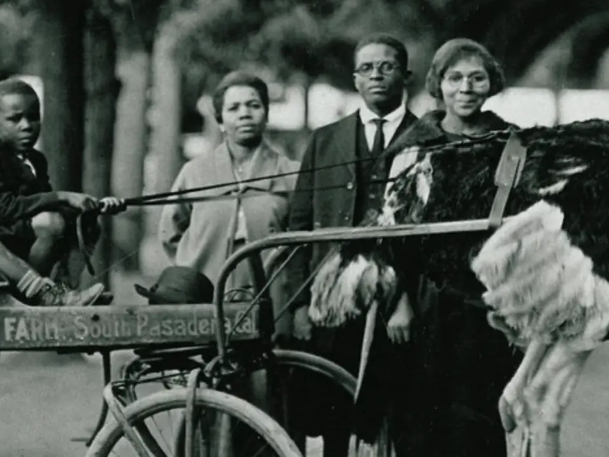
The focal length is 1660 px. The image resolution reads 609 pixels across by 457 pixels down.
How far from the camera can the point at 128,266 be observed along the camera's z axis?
1718 centimetres

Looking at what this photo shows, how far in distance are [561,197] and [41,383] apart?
624 centimetres

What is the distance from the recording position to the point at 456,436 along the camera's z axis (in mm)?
5749

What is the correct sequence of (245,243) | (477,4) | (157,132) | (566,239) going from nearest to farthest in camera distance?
1. (566,239)
2. (245,243)
3. (477,4)
4. (157,132)

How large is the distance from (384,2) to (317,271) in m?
9.06

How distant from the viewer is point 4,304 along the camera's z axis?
5383 mm

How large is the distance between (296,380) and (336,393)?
0.60 feet

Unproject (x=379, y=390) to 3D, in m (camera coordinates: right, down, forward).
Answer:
(0.27, 0.58, 5.90)

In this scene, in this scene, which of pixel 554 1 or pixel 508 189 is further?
pixel 554 1

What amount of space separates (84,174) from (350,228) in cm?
877

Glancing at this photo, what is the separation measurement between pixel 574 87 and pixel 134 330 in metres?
17.2

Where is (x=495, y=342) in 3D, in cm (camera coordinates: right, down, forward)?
(68, 40, 588)

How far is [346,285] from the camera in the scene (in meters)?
5.65

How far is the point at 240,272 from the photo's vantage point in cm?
653

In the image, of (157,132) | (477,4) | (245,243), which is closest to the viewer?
(245,243)

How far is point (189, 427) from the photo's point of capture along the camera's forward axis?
17.1 feet

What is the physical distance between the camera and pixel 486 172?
544 centimetres

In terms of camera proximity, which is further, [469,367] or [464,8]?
[464,8]

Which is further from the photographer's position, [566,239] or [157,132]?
[157,132]

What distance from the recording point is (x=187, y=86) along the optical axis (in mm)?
26113

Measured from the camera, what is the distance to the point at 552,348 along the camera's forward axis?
213 inches

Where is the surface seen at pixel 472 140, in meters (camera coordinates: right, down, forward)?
(0.55, -0.29, 5.42)

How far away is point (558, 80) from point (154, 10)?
1249 cm
